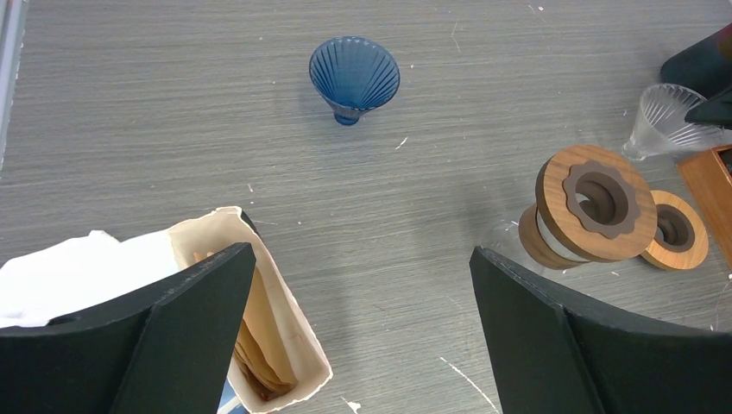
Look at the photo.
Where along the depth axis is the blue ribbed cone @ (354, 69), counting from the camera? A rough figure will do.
Approximately 42cm.
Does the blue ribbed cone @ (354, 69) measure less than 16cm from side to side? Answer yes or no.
Yes.
